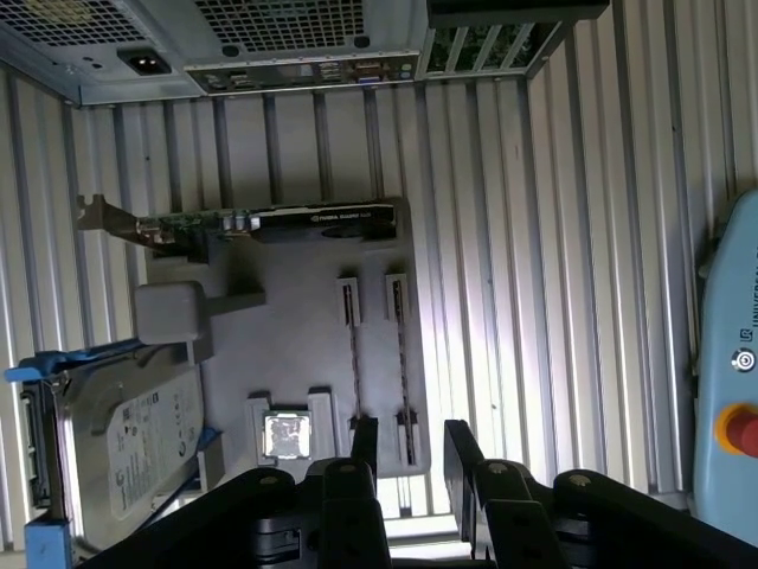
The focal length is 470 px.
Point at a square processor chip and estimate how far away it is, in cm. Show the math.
Position in the image: (286, 435)
Endpoints: (287, 410), (287, 459)
Apparent span = 459 - 410 = 49 px
Real span ~ 3.7 cm
Depth = focal length * real span / apparent span = 470 * 3.7 / 49 = 35.5 cm
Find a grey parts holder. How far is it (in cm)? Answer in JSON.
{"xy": [297, 344], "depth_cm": 35.9}
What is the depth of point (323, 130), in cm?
36.0
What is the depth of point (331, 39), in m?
0.282
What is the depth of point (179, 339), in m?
0.225
